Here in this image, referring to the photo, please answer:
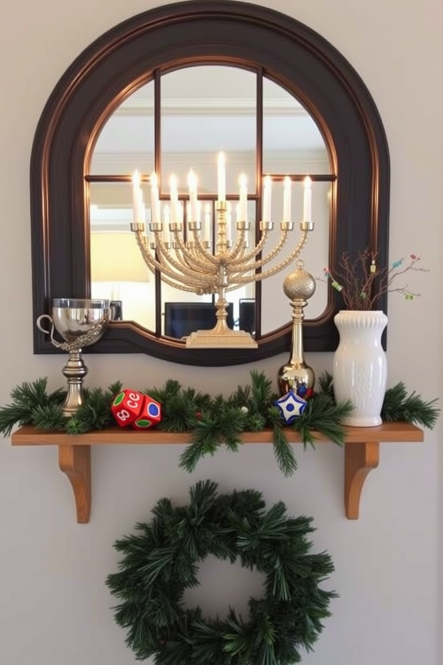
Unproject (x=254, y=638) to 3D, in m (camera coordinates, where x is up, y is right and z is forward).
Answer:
(-0.52, 0.06, 0.84)

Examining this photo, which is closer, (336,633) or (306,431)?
(306,431)

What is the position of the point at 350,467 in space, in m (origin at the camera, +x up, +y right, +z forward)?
(-0.25, 0.24, 0.92)

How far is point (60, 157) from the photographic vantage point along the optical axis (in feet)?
2.98

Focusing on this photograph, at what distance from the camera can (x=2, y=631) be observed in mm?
956

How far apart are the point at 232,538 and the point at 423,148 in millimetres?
800

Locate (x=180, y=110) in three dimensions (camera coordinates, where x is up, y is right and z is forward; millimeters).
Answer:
(421, -77, 943)

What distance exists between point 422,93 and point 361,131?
14 centimetres

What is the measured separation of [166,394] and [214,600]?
0.43m

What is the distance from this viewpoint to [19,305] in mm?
931

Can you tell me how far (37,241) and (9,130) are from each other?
0.21m

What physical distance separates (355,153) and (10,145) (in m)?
0.64

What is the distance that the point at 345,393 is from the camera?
2.69ft

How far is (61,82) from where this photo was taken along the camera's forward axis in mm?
901

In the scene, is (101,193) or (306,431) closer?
(306,431)

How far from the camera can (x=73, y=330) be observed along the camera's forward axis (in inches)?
33.3

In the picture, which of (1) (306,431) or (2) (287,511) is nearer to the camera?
(1) (306,431)

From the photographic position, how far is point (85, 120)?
2.98ft

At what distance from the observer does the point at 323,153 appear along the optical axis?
0.94 metres

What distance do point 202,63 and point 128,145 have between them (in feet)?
0.67

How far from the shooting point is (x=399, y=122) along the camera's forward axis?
93 cm
